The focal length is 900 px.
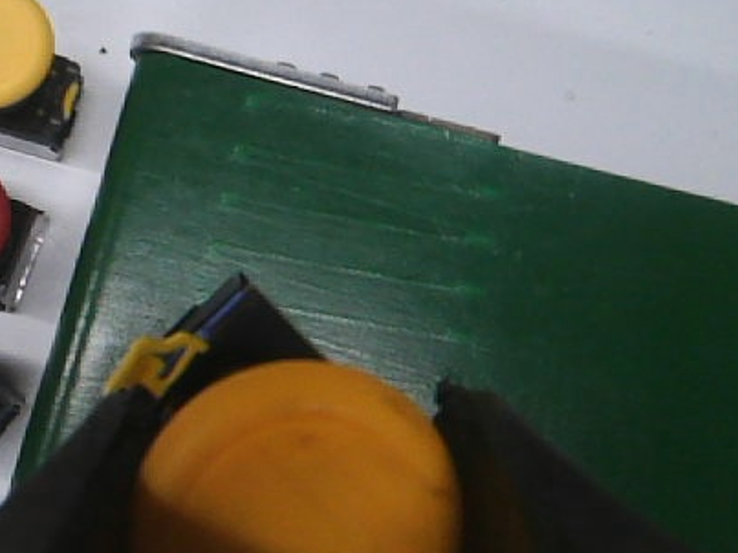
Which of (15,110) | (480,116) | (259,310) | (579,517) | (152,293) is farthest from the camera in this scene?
(480,116)

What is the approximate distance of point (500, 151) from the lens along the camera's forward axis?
283 mm

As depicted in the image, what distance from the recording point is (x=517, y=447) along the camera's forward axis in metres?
0.10

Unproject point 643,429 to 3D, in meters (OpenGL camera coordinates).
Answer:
(0.082, -0.046, -0.281)

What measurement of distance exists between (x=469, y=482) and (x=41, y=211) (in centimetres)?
22.5

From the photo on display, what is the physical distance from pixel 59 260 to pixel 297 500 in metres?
0.23

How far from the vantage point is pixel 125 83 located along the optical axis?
0.32 m

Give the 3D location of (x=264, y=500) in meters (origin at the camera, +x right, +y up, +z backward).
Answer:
(-0.012, -0.025, -0.102)

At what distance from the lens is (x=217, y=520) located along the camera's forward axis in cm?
10.1

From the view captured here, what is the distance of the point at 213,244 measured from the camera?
10.22 inches

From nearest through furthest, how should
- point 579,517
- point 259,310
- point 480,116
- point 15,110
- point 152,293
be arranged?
point 579,517 → point 259,310 → point 152,293 → point 15,110 → point 480,116

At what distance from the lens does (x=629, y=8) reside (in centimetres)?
37.5

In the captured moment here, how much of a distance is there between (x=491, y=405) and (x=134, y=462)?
0.04 meters

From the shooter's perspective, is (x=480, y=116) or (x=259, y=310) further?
(x=480, y=116)

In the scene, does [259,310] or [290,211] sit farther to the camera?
[290,211]

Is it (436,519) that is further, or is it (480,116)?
(480,116)

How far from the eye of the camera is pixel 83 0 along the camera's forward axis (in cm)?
32.3

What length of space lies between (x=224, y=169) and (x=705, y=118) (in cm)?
21.1

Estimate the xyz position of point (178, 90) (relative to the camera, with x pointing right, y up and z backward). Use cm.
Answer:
(-5.7, 5.5, -26.2)

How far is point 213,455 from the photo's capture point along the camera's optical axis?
10.2 centimetres

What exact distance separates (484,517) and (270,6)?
273mm

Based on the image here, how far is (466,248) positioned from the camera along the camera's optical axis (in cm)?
27.7
